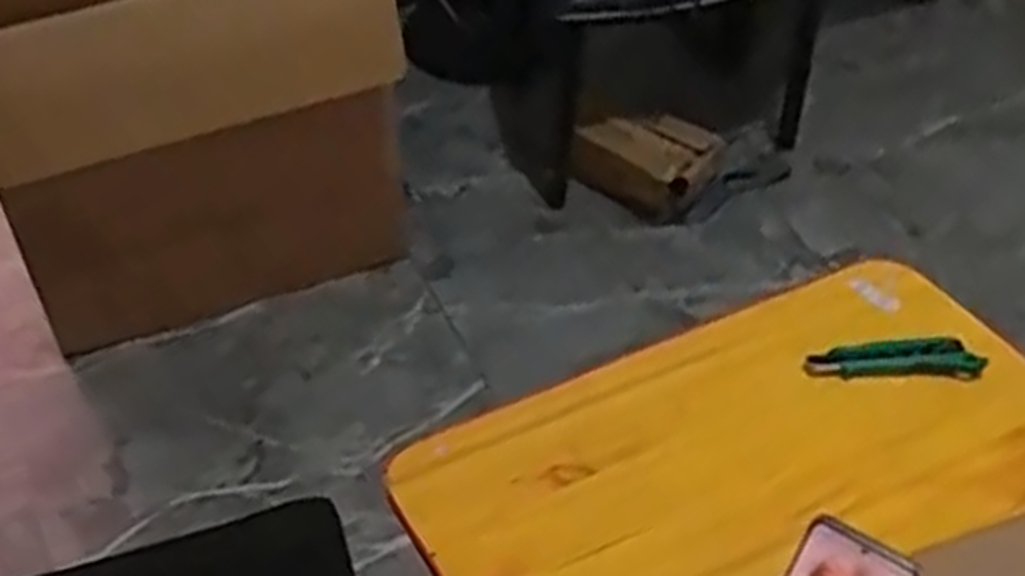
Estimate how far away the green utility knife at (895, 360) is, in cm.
105.9
